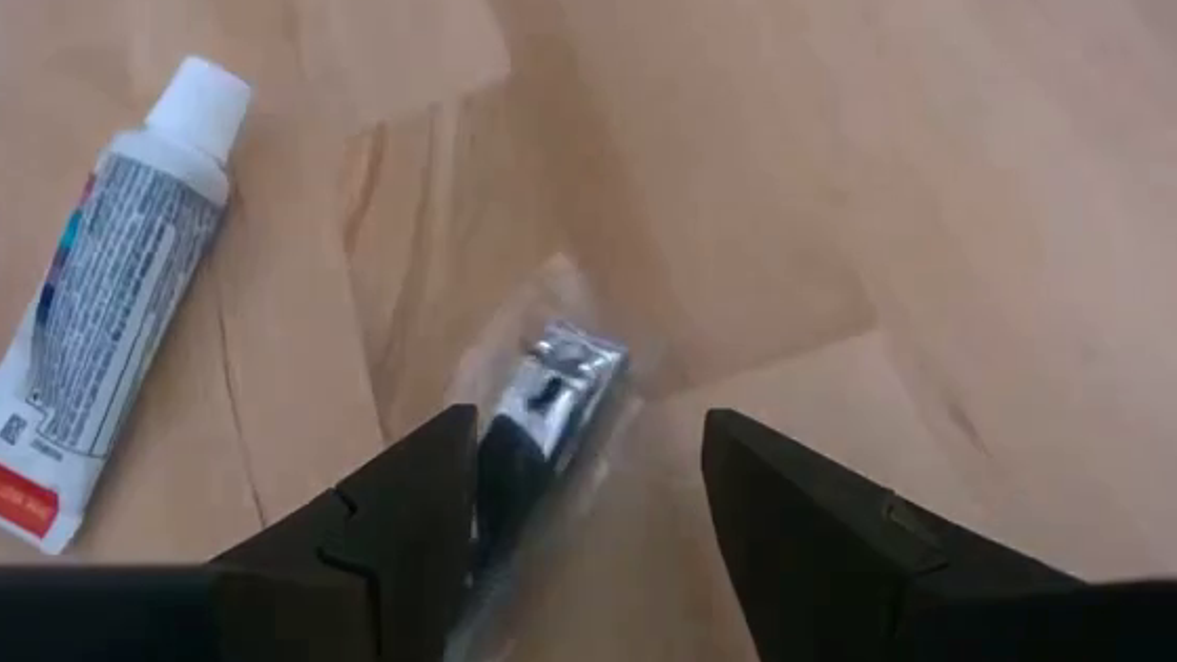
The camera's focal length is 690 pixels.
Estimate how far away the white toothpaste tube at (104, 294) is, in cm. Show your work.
True span ≈ 2.5 cm
Opposite edges: (50, 264), (164, 327)
Span in pixels = sqrt((164 - 50)^2 + (327 - 264)^2) = 130 px
Depth = focal length * true span / span in pixels = 690 * 2.5 / 130 = 13.3 cm
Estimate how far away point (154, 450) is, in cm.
13.6
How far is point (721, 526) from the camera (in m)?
0.10
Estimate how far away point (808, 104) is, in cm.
13.6
